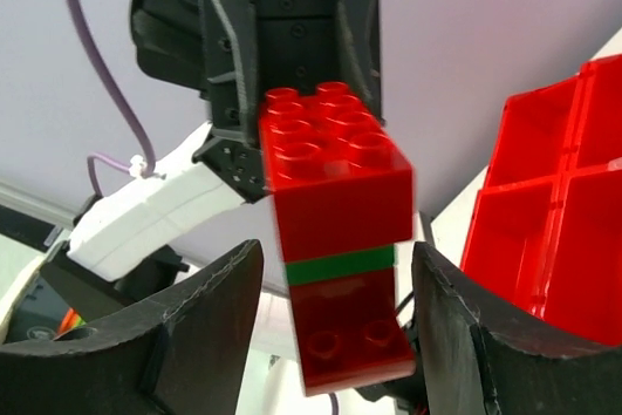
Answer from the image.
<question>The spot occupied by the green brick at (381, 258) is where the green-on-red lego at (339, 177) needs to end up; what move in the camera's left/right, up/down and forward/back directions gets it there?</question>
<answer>0.010 metres right / 0.020 metres down / 0.021 metres forward.</answer>
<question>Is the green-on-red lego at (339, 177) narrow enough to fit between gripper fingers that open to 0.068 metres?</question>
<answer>Yes.</answer>
